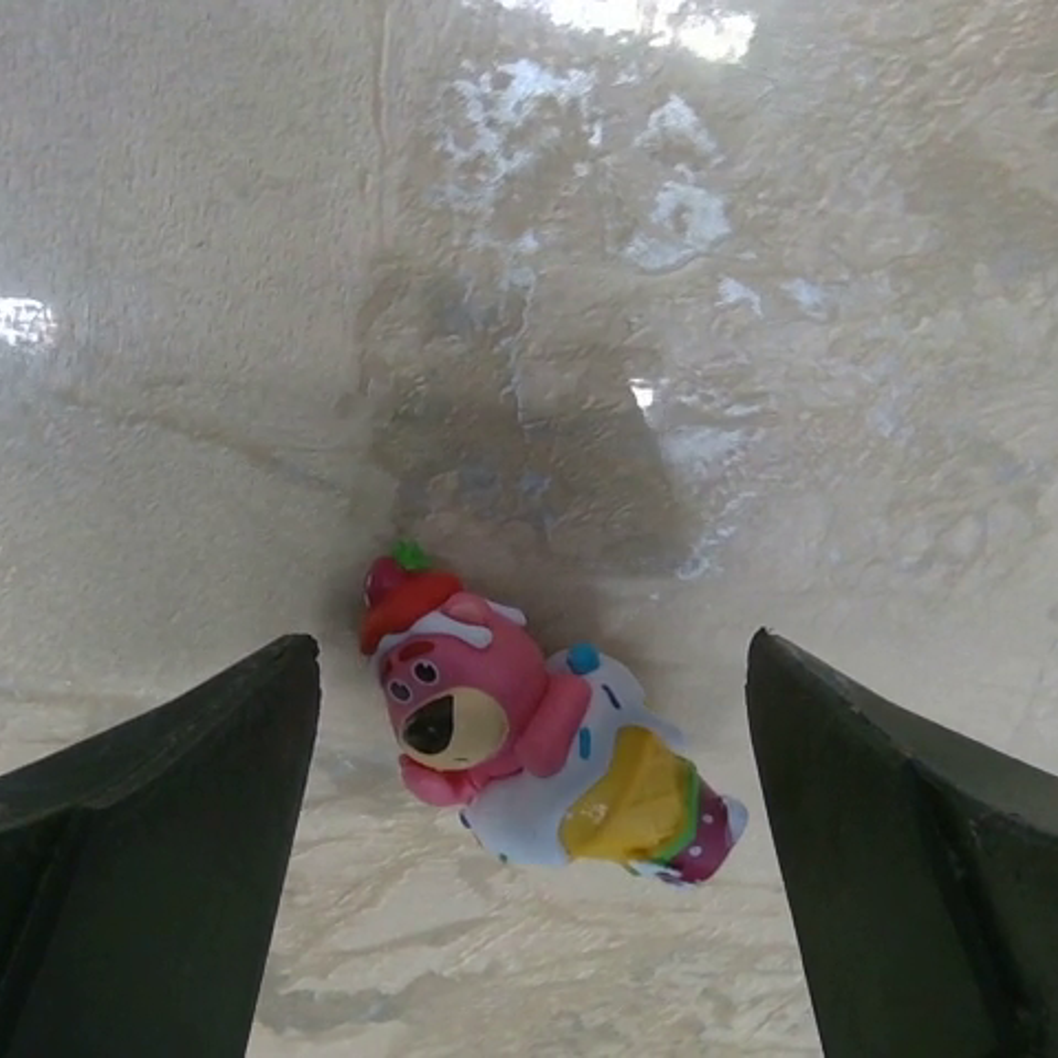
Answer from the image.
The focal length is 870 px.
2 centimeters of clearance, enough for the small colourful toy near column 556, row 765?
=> No.
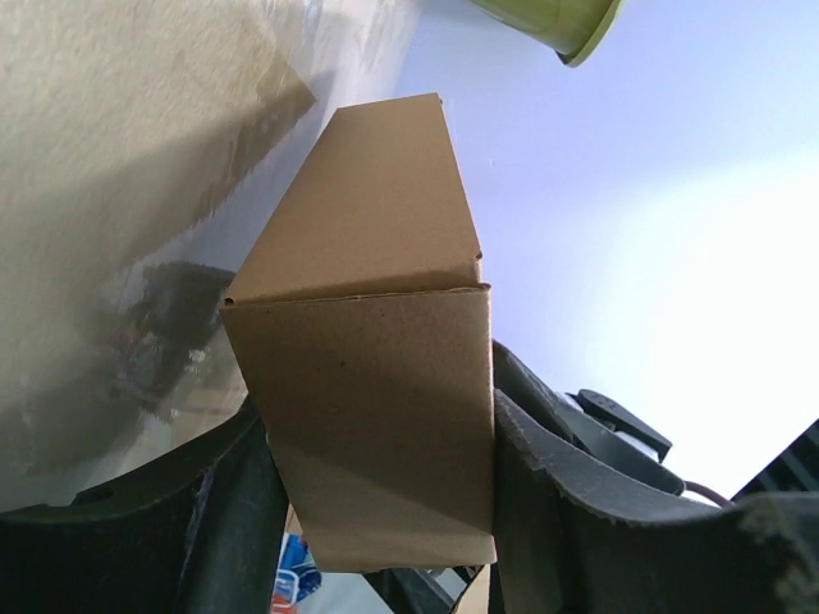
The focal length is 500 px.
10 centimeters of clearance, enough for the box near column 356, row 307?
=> Yes.
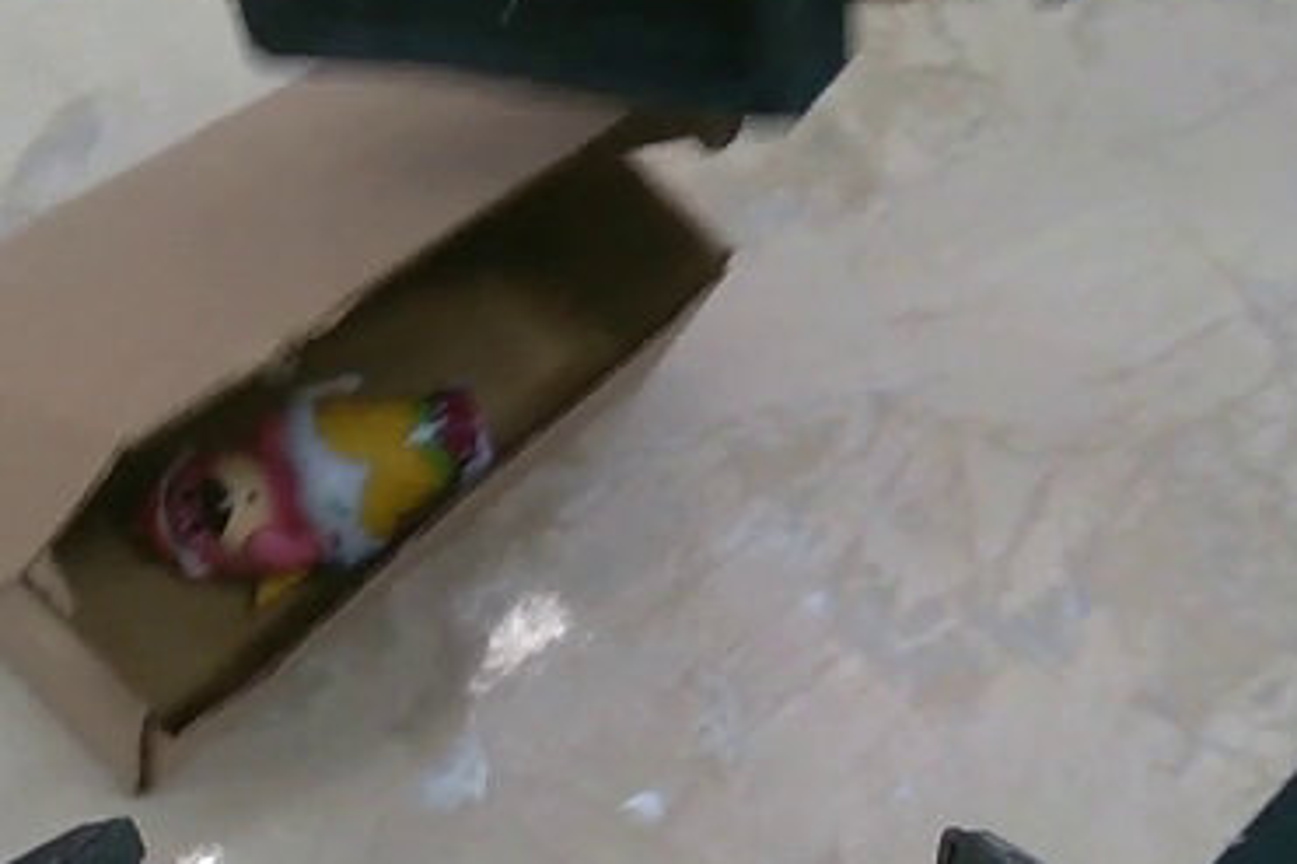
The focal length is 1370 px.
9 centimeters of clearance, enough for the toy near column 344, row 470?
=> Yes.
